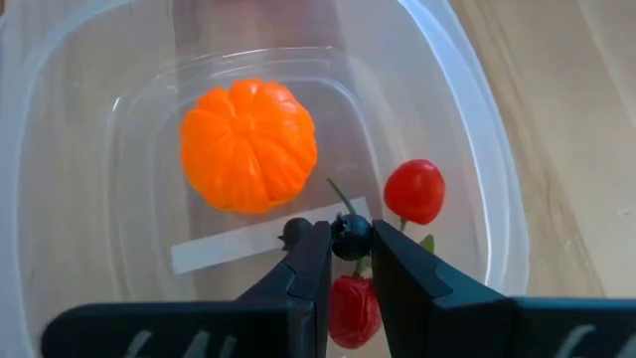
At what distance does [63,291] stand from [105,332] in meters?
0.14

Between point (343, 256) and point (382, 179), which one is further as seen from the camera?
point (382, 179)

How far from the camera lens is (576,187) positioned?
15.7cm

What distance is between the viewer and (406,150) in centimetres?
15.7

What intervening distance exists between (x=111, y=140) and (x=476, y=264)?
179mm

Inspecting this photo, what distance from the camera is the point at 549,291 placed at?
142 mm

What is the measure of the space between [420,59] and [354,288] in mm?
123

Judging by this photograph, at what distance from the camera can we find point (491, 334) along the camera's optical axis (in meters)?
0.04

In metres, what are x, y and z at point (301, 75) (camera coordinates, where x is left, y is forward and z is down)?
(0.011, 0.165, -0.054)

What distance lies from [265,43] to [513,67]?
5.21 inches

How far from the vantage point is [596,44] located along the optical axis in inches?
6.98

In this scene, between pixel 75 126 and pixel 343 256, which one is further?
pixel 75 126

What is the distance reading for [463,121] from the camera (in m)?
0.16

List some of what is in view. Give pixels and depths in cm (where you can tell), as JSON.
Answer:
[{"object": "small dark berry", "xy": [350, 239], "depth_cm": 10.2}, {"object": "green stem", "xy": [403, 225]}, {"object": "orange fruit", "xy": [248, 144], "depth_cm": 11.3}]

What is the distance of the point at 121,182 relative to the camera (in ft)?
0.49

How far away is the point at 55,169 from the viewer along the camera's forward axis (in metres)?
0.15

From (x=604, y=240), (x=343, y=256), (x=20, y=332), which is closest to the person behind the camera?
(x=343, y=256)

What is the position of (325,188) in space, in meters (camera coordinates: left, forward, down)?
(-0.001, 0.150, 0.003)
